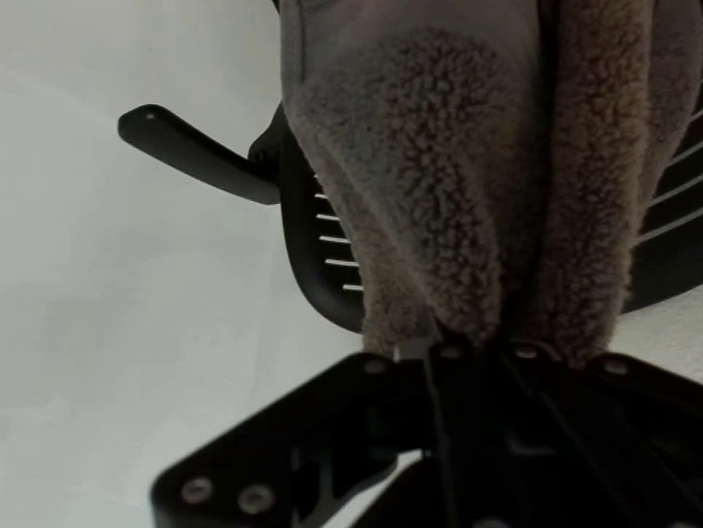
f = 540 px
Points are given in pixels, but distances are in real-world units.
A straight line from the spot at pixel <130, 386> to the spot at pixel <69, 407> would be 11.6 centimetres long.
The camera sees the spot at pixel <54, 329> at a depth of 106.5 centimetres.
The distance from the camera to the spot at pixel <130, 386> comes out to 112.8 centimetres.
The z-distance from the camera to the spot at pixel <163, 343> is 117.2 centimetres.
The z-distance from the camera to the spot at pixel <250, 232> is 125.9 centimetres.
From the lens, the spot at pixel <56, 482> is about 103.2 centimetres away.
